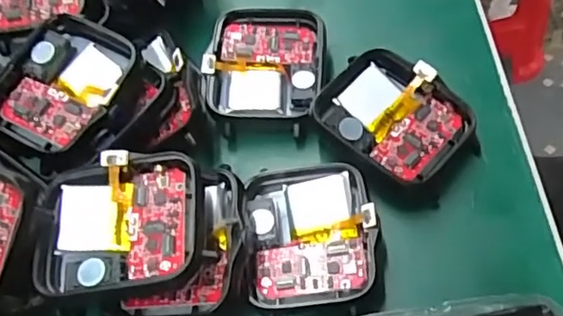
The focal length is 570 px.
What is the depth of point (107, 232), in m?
0.140
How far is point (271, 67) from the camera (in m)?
0.179
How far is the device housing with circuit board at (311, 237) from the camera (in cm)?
15.8
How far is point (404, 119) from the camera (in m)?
0.166
